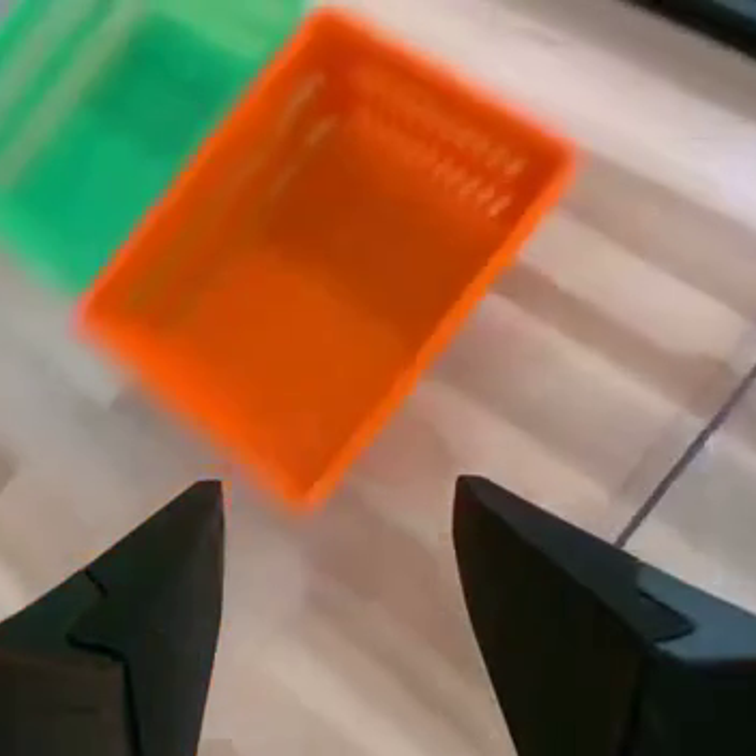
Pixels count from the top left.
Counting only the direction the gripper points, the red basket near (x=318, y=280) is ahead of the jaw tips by 209 millimeters.
